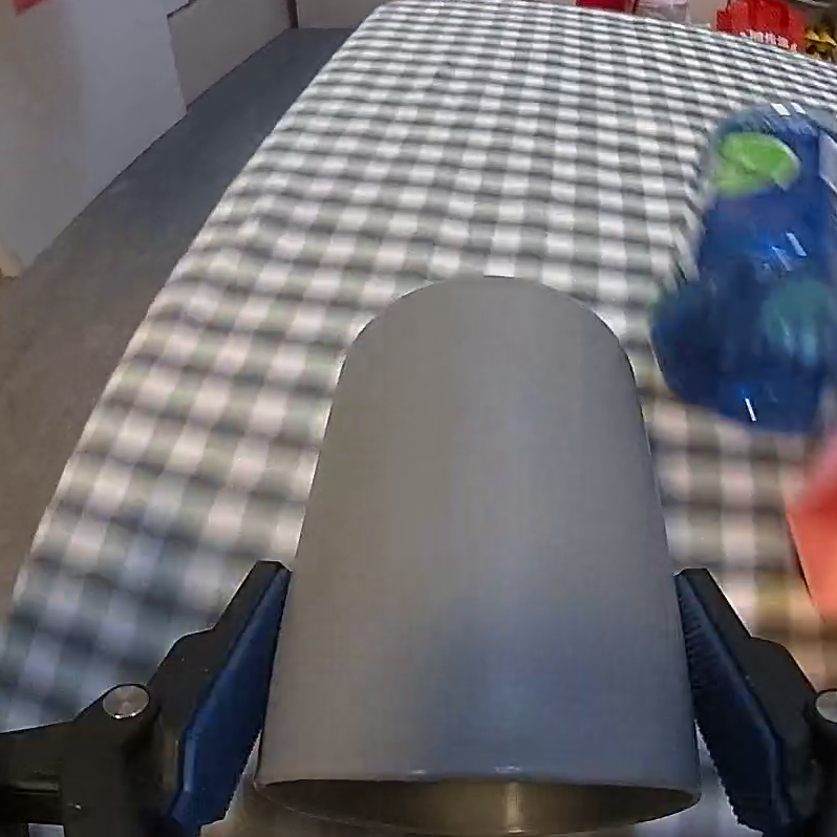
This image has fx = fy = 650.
Give me the depth of the bottle near (x=772, y=327). Measure in centimetres.
14.0 cm.
I'd like to know the width of the grey cup. Measure in centimetres.
6.0 cm.
Between the bottle near (x=772, y=327) and the grey cup near (x=480, y=668), what's the distance (centimetres)?
10.6 cm.
